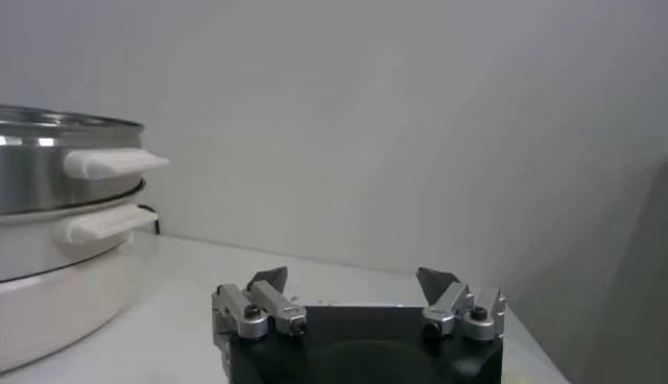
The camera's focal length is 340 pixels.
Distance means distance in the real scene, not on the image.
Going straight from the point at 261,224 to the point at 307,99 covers 9.7 in.
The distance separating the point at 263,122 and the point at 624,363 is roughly 29.5 in.
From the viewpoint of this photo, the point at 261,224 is 25.4 in away.
